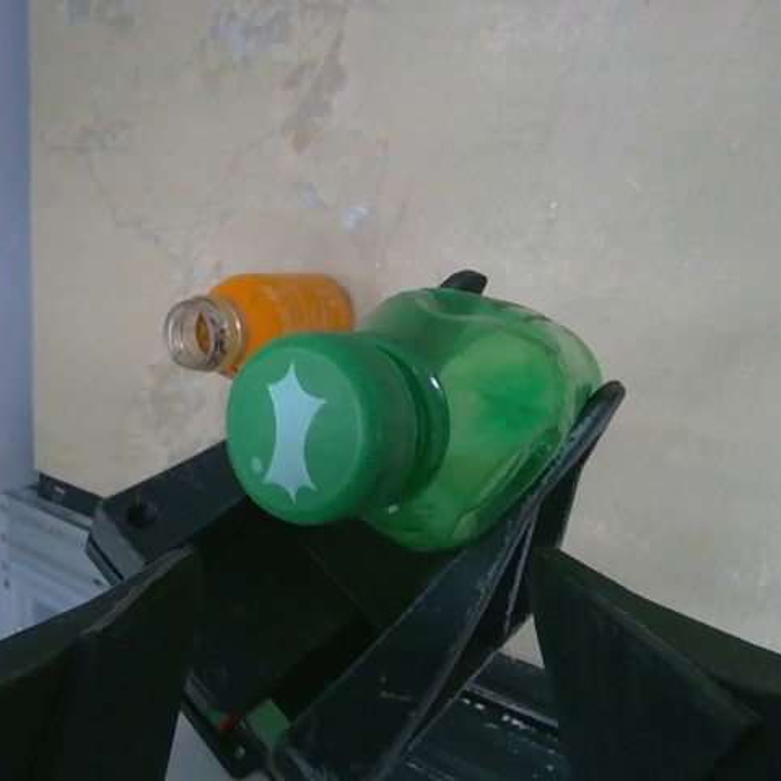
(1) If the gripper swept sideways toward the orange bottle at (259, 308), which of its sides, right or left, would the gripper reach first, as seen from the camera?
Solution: right
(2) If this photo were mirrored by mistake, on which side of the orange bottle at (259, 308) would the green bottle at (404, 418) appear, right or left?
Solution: left
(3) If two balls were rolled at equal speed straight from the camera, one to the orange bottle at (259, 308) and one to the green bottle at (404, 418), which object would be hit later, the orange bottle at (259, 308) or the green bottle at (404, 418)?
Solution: the orange bottle
